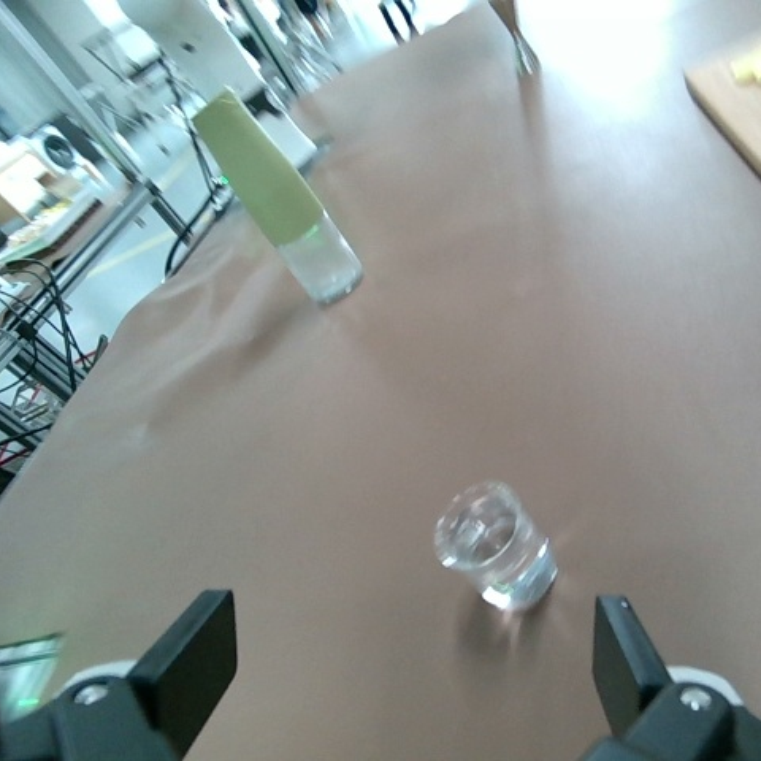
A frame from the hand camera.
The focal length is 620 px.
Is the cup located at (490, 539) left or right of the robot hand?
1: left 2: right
2
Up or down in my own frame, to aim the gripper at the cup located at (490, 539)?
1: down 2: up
1
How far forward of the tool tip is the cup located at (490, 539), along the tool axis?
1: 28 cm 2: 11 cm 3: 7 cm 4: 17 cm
4
